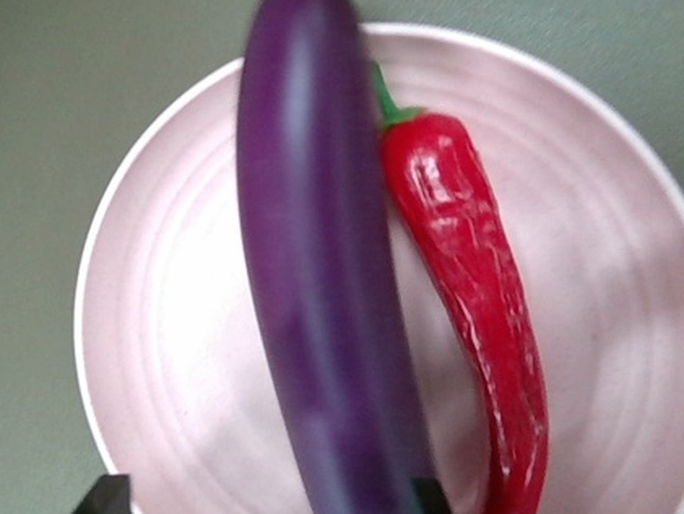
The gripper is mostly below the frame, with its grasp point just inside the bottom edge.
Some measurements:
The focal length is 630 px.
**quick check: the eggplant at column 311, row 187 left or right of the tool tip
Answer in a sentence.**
To center on the eggplant at column 311, row 187, the arm must translate right.

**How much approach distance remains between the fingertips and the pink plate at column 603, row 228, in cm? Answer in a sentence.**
Along the gripper's pointing direction, the pink plate at column 603, row 228 lies ahead of the fingertips by 2.5 centimeters.

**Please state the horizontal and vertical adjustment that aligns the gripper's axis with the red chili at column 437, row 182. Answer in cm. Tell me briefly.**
You'd move 4.7 centimeters right and 8.4 centimeters up.

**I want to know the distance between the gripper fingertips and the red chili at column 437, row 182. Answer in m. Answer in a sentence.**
The distance from the fingertips to the red chili at column 437, row 182 is 0.099 meters.

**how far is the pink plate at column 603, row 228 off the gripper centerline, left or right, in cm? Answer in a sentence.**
The arm's lateral step to align the jaws with the pink plate at column 603, row 228 is 9.6 centimeters right.

